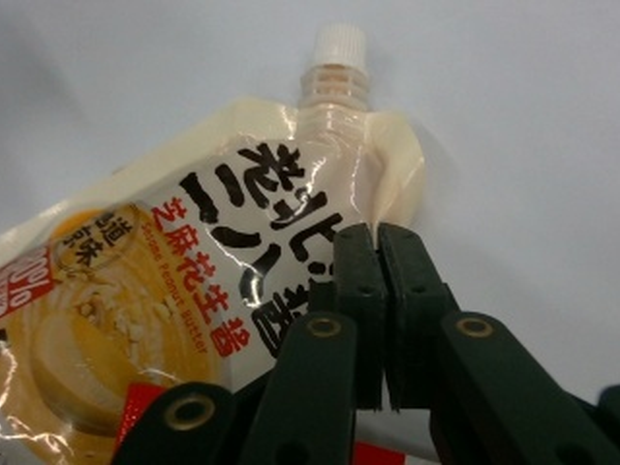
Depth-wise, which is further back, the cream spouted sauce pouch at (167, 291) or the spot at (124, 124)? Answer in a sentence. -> Of the pair the cream spouted sauce pouch at (167, 291) and the spot at (124, 124), the one farther out is the spot at (124, 124).
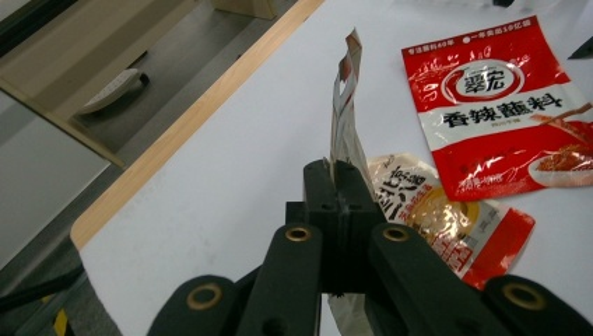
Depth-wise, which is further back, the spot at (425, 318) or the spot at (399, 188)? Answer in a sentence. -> Of the pair the spot at (425, 318) and the spot at (399, 188), the one farther out is the spot at (399, 188).
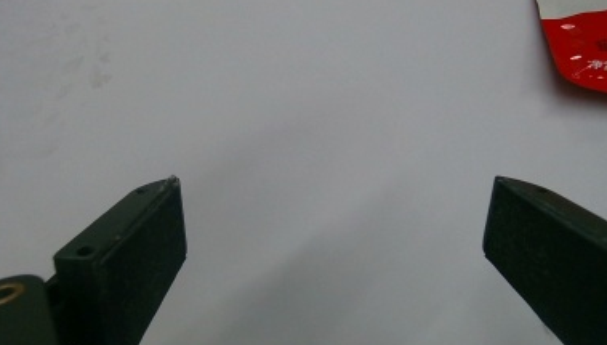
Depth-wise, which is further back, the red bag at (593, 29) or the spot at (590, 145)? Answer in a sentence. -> Of the pair the red bag at (593, 29) and the spot at (590, 145), the one farther out is the red bag at (593, 29).
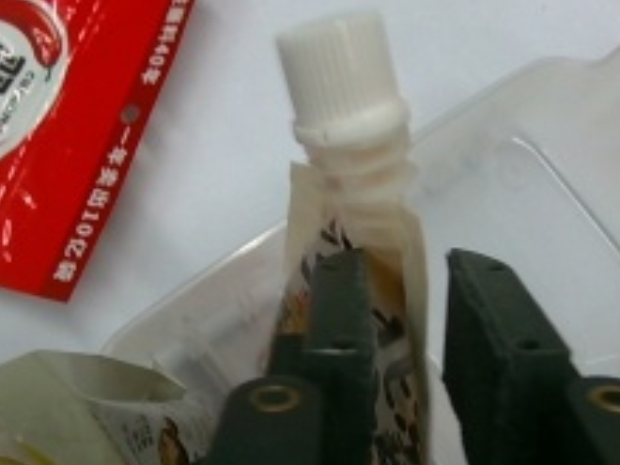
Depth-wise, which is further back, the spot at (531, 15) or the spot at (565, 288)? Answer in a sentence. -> Of the pair the spot at (531, 15) and the spot at (565, 288), the one farther out is the spot at (531, 15).
